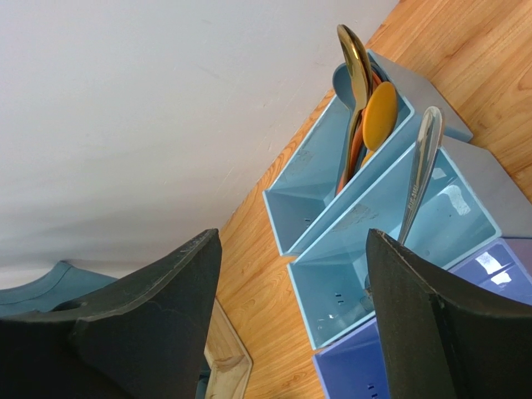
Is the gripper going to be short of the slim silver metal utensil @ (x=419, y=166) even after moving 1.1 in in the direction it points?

Yes

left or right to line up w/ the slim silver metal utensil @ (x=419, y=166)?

My answer: right.

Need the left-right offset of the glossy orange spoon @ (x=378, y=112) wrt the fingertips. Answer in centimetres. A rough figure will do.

Close to 5 cm to the right.

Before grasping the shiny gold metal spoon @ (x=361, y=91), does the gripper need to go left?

No

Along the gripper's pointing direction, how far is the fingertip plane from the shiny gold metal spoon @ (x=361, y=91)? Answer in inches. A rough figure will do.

5 in along the approach axis.

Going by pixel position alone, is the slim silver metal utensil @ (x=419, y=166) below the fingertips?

No.

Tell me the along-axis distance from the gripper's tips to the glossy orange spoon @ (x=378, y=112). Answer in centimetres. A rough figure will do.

10 cm ahead.

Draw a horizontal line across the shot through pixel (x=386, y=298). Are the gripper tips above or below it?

In the shot, the gripper tips are above pixel (x=386, y=298).

